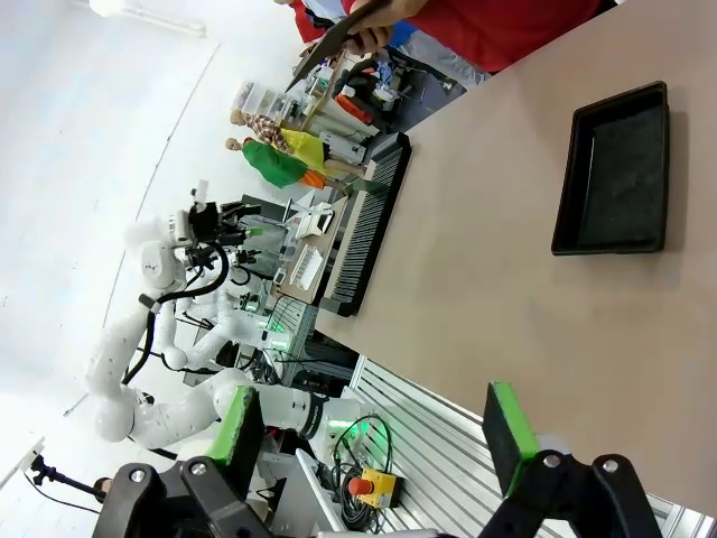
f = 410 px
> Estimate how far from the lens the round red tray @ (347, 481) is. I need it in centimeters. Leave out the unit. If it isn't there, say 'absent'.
absent
> Can the camera see the tray right now?
Yes
